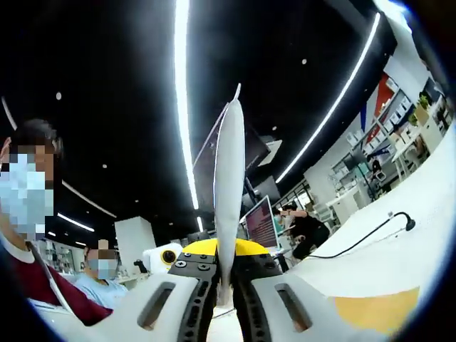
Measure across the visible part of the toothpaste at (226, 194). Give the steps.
True size ≈ 1.3 cm
Endpoints: (214, 194), (241, 195)
Apparent size = √((241 - 214)² + (195 - 194)²) = 27 px
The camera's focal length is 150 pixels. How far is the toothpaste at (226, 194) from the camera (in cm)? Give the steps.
Distance from the camera = focal length × true size / apparent size = 150 × 1.3 / 27 = 7.2 cm
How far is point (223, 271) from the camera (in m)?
0.074
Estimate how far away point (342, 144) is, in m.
3.994
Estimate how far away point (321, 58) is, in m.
1.776
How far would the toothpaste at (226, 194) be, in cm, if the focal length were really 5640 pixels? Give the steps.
Distance from the camera = focal length × true size / apparent size = 5640 × 1.3 / 27 = 271.6 cm
